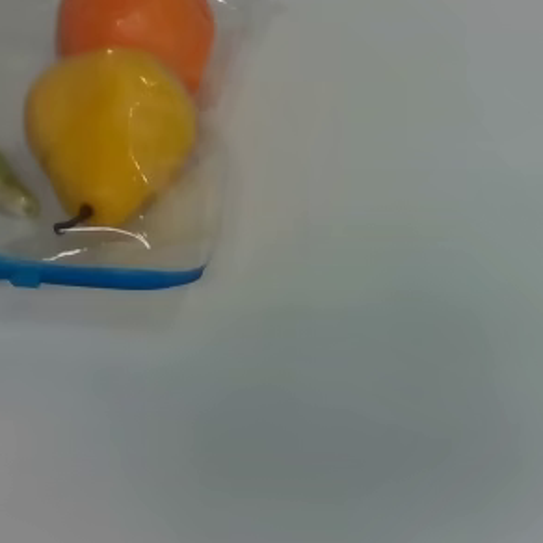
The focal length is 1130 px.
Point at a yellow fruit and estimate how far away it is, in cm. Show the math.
Location: (110, 114)
Endpoints: (44, 168), (185, 89)
Span in pixels = √((185 − 44)² + (168 − 89)²) = 162 px
True span ≈ 7.2 cm
Distance from the camera = focal length × true span / span in pixels = 1130 × 7.2 / 162 = 50.2 cm
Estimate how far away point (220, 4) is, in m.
0.63
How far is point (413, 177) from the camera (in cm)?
53.8
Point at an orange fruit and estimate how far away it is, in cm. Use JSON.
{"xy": [127, 0], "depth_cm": 51.5}
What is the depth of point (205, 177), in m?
0.54
